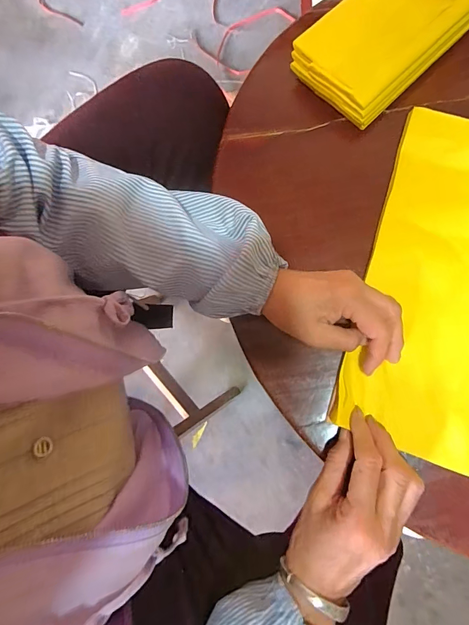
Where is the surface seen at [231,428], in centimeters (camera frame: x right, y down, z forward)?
(1.4, 25.2, 88.6)

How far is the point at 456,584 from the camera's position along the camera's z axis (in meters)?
0.755

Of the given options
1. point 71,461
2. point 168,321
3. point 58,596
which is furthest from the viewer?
point 168,321

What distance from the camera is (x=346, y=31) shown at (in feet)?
1.127

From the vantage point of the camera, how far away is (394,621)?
0.768m

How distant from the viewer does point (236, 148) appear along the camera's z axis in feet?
1.346

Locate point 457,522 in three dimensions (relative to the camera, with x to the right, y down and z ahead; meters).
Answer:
(0.205, 0.183, 0.320)

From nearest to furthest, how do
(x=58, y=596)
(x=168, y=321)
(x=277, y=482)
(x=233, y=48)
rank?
(x=58, y=596) < (x=168, y=321) < (x=277, y=482) < (x=233, y=48)

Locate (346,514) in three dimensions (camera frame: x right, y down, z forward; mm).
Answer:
(92, 149, 287)

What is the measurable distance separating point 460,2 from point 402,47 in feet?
0.339

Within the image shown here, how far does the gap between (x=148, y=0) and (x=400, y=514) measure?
146.8cm

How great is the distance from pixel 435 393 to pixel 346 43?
0.389 meters

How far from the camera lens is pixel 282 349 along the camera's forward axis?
376 mm

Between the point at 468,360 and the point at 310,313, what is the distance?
17.1cm

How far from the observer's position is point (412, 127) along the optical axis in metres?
0.343

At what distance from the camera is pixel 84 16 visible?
112.0 centimetres

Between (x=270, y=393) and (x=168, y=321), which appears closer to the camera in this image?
(x=270, y=393)

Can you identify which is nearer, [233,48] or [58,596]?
[58,596]

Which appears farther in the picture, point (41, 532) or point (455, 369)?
point (455, 369)

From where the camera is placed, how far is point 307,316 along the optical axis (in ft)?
1.011

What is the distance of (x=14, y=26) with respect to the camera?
3.752ft

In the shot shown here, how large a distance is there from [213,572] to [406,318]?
302 millimetres

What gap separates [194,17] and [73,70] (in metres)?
0.485
